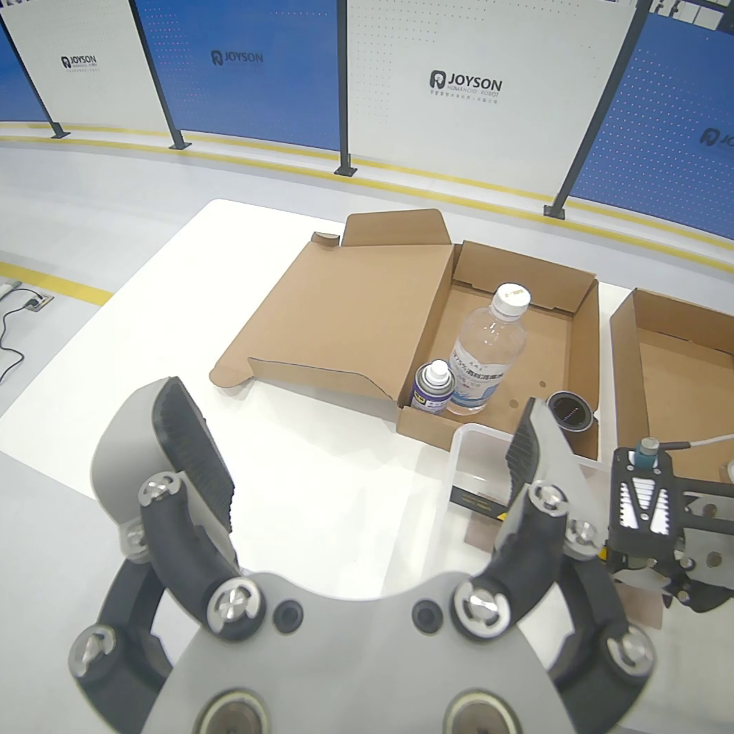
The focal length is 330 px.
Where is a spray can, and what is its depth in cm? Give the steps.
Position in the image: (434, 381)
Edges: (414, 381), (452, 390)
Span in the image = sqrt((452 - 414)^2 + (390 - 381)^2) = 39 px
Physical span ≈ 4.0 cm
Depth = focal length * physical span / span in the image = 330 * 4.0 / 39 = 33.8 cm
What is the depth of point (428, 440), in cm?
40.1
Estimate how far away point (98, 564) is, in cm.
99.0
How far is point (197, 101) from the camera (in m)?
2.369
